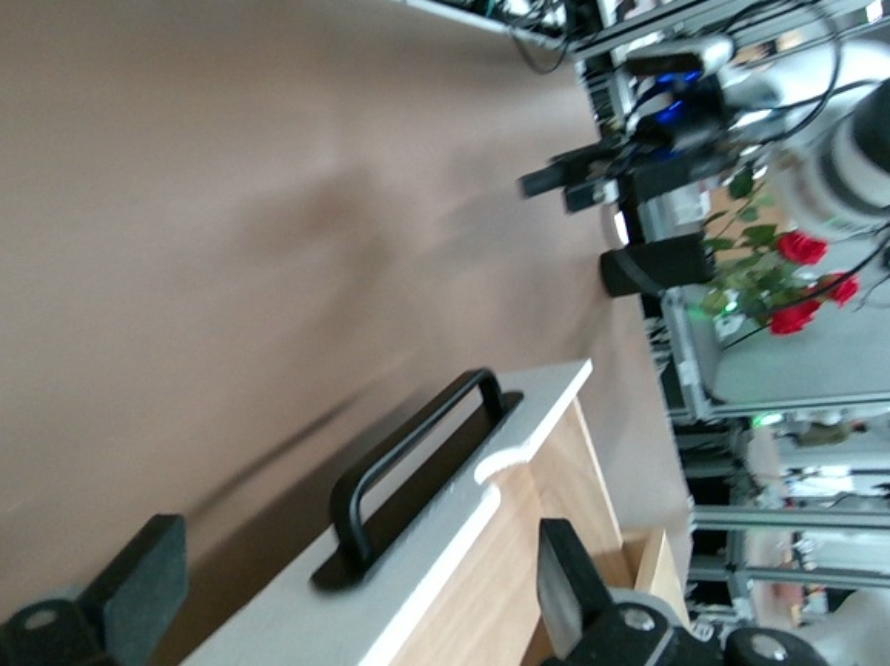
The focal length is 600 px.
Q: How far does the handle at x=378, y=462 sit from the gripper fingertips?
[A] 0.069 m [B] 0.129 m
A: B
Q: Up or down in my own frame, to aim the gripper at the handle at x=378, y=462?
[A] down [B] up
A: A
